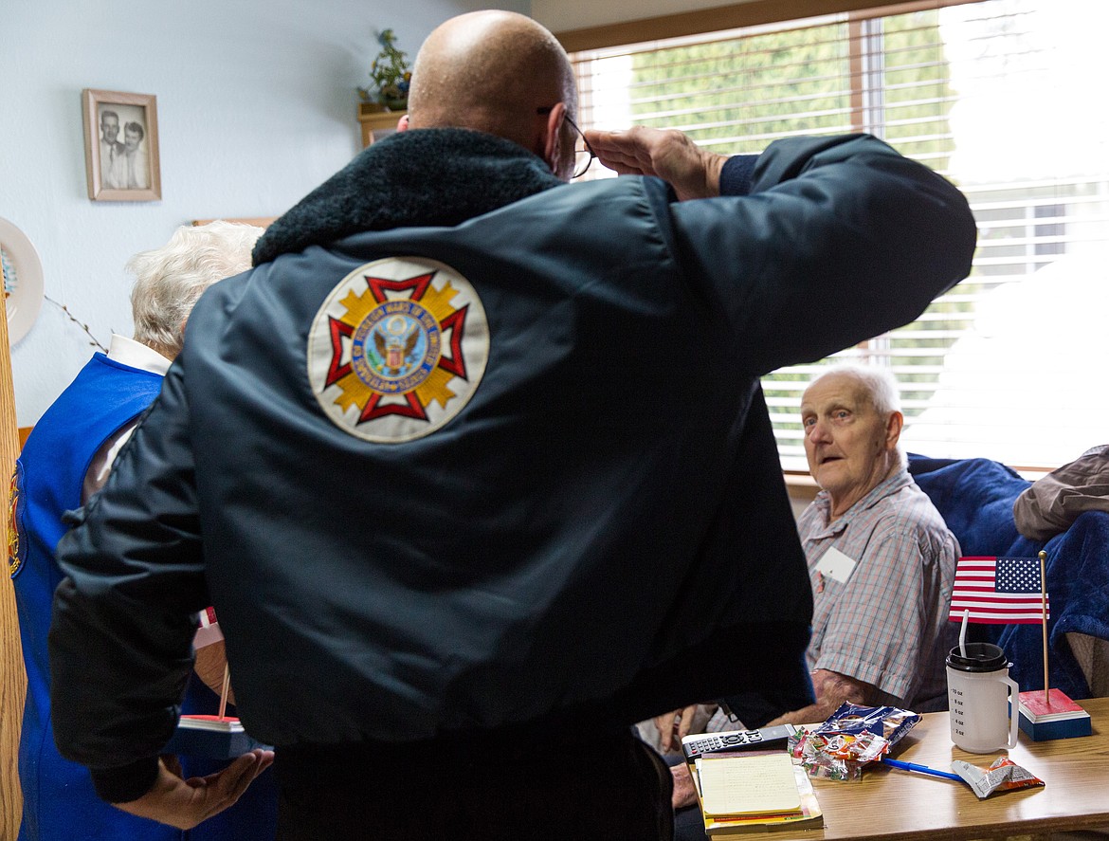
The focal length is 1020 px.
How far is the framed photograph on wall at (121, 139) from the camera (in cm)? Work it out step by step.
Edges: (119, 91), (124, 201)
Actual size ≈ 31.6 cm
Size in pixels = √((124 − 119)² + (201 − 91)²) = 110 px
Depth = focal length × actual size / size in pixels = 1020 × 31.6 / 110 = 293.0 cm
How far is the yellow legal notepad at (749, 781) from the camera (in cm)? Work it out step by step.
Edges: (700, 787), (796, 781)
Actual size ≈ 15.4 cm
Size in pixels = √((796 − 700)² + (787 − 781)²) = 96 px
Depth = focal length × actual size / size in pixels = 1020 × 15.4 / 96 = 163.6 cm
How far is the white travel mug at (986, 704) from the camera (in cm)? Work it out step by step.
Edges: (979, 642), (987, 753)
Actual size ≈ 18.8 cm
Size in pixels = √((987 − 979)² + (753 − 642)²) = 111 px
Depth = focal length × actual size / size in pixels = 1020 × 18.8 / 111 = 172.8 cm
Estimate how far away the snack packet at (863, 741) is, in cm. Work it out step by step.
Edges: (807, 772), (911, 711)
Actual size ≈ 20.9 cm
Size in pixels = √((911 − 807)² + (772 − 711)²) = 121 px
Depth = focal length × actual size / size in pixels = 1020 × 20.9 / 121 = 176.2 cm
